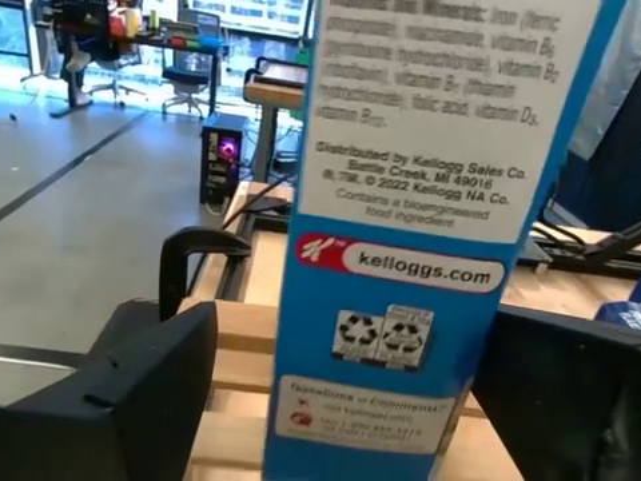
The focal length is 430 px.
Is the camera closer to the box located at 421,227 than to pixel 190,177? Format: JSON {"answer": true}
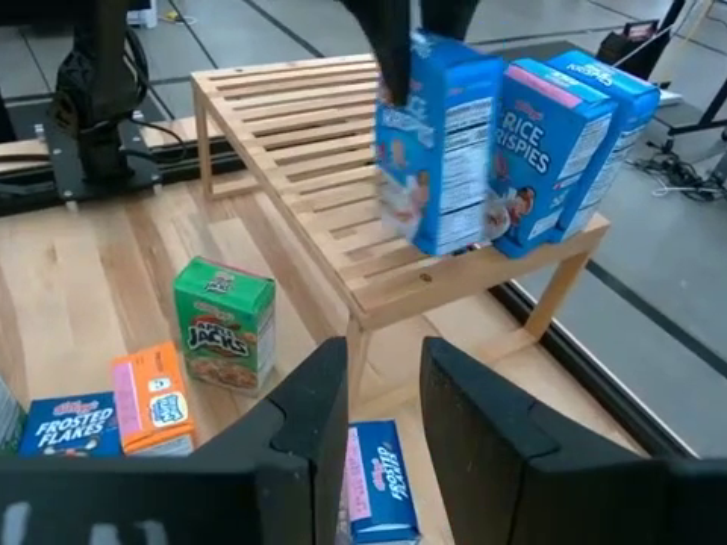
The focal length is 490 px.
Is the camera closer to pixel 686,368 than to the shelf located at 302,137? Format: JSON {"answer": false}
